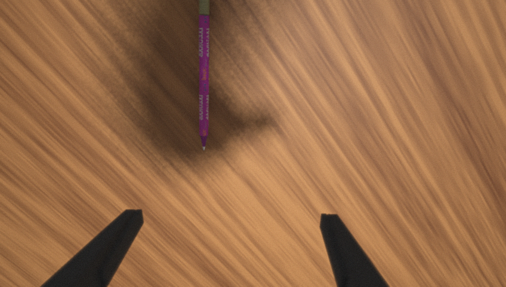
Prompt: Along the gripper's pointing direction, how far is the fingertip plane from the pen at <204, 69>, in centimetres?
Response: 14.5

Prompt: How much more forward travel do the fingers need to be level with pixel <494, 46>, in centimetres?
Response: 15.5

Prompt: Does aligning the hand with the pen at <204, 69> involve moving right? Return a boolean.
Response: False

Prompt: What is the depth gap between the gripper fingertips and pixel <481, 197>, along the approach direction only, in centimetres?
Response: 15.3

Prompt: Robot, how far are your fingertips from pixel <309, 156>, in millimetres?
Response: 169

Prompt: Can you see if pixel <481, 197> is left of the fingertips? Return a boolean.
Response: False

